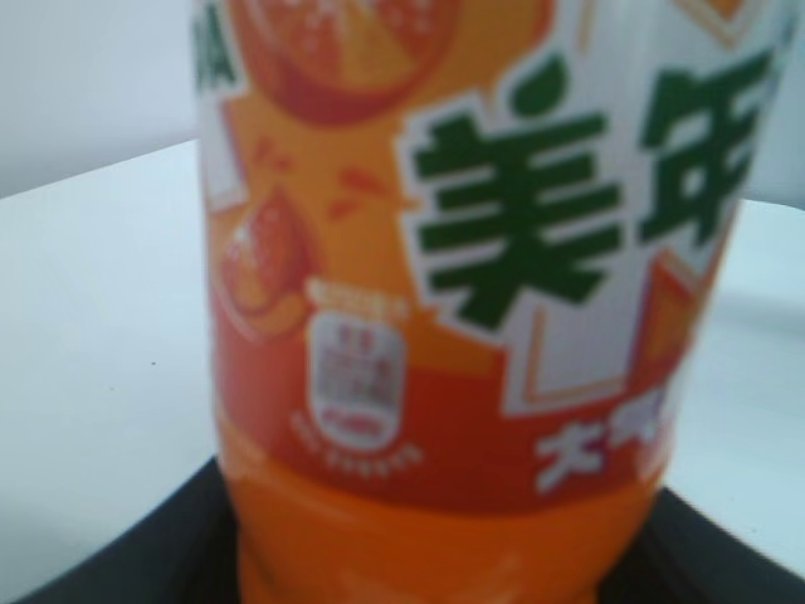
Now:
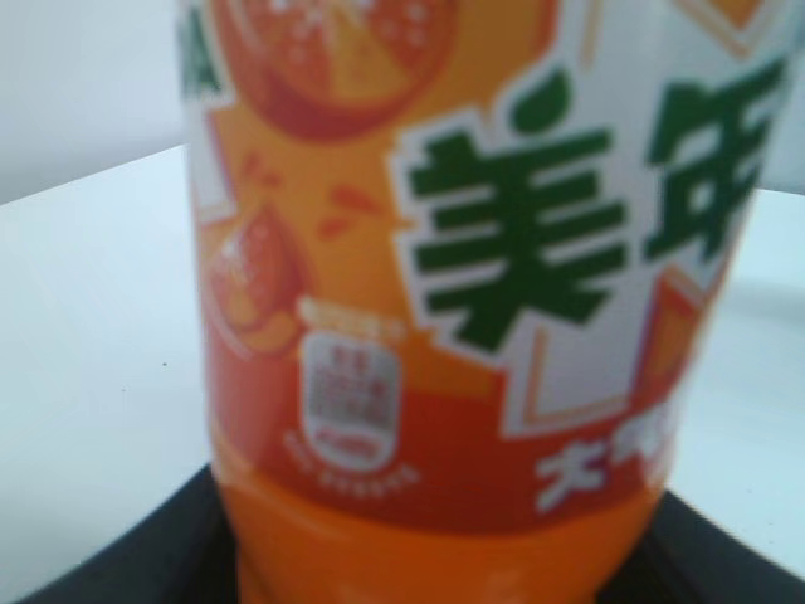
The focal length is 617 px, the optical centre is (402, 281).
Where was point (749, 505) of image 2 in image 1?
[739, 511]
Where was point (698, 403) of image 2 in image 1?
[691, 410]
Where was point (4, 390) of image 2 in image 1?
[1, 382]
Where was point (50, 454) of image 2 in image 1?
[47, 447]
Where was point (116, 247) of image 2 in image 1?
[115, 243]
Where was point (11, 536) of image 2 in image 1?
[7, 526]
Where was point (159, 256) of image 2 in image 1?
[158, 253]
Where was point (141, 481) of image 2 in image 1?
[137, 475]
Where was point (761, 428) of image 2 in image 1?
[753, 436]
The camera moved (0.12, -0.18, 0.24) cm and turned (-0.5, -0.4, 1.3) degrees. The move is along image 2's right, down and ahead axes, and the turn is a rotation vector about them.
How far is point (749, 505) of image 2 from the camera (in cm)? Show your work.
Same point in image 1: (739, 511)
Lens distortion: small
Corrected for the turn = (739, 511) rotated by (0.5, 0.4, -1.3) degrees = (749, 498)
Disparity in y = 498 - 505 = -7 px, too small to triangulate
Depth: about 25.5 cm
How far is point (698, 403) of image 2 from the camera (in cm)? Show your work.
Same point in image 1: (691, 410)
Lens distortion: small
Corrected for the turn = (691, 410) rotated by (0.5, 0.4, -1.3) degrees = (699, 398)
Disparity in y = 398 - 403 = -5 px, too small to triangulate
Depth: about 31.2 cm
